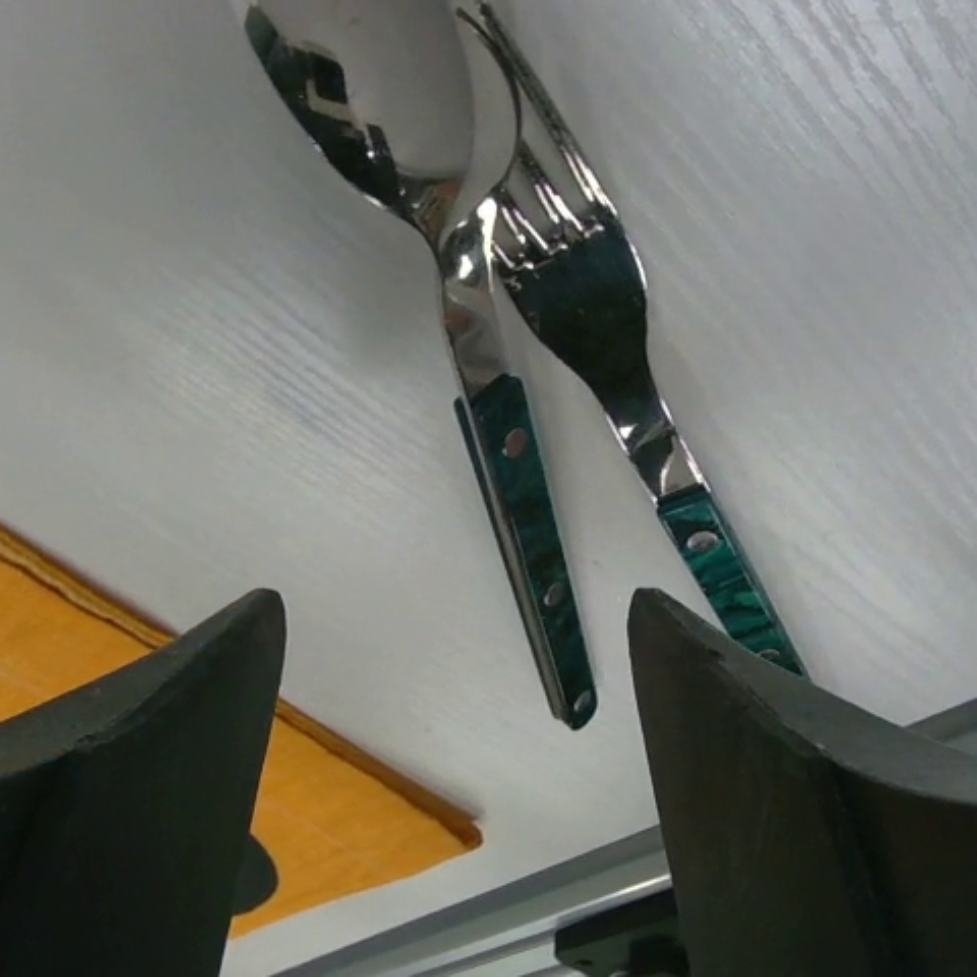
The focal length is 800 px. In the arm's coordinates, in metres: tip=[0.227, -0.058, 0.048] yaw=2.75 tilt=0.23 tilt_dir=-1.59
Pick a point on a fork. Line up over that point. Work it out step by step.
Fork: at (566, 263)
Spot straight below the gripper: (470, 479)
Error right in the image ≈ 0.016 m
Error up in the image ≈ 0.052 m
Image right, in the arm's axes = (cos(yaw), sin(yaw)) = (cos(2.75), sin(2.75)) = (-0.924, 0.382)
Image up, in the arm's axes = (-sin(yaw), cos(yaw)) = (-0.382, -0.924)
Move = error right · image right + error up · image up = 0.016 · (-0.924, 0.382) + 0.052 · (-0.382, -0.924) = (-0.035, -0.042) m
Goal = tip + move = (0.227, -0.058) + (-0.035, -0.042) = (0.192, -0.100) m
Distance to move = √((-0.035)² + (-0.042)²) = 0.055 m
Lined up before the move (within 0.02 m)? 0.055 ≥ 0.02, so no
